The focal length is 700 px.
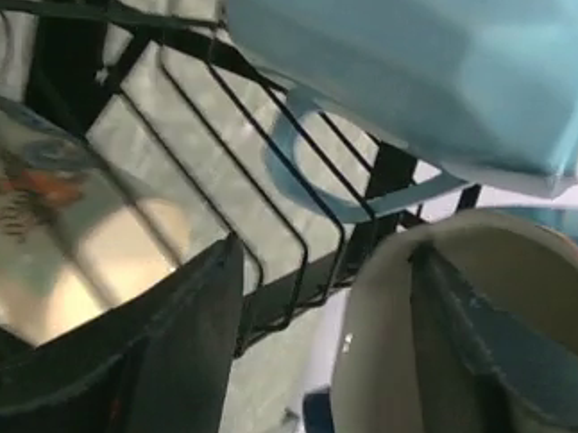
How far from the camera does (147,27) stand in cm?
33.2

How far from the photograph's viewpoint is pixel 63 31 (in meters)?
0.366

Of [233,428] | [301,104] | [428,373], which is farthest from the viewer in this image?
[233,428]

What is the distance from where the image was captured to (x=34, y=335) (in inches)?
10.82

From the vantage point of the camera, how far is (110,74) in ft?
1.183

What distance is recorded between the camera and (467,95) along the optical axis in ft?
0.586

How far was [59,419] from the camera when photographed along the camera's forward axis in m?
0.069

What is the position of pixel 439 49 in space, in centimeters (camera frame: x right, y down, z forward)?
(3.9, -4.4, 17.8)

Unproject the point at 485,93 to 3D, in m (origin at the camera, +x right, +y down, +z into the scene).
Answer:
(0.051, -0.032, 0.176)

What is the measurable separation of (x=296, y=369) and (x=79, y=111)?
0.695m

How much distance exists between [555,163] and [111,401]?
13.7 cm

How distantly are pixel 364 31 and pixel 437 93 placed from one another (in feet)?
0.090

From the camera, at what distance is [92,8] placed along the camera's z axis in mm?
332

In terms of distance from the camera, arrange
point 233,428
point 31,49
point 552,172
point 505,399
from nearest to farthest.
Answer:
point 505,399
point 552,172
point 31,49
point 233,428

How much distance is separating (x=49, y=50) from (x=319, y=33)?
0.219m

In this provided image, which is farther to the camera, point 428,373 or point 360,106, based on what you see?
point 360,106

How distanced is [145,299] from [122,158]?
0.414 meters

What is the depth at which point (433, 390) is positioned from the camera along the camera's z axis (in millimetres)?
113

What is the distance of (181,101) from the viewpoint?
21.08 inches

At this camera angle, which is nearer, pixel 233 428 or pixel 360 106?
pixel 360 106

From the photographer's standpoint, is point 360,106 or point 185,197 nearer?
point 360,106

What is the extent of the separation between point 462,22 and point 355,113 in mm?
49

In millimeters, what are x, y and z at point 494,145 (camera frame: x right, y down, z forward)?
(55, -19, 183)
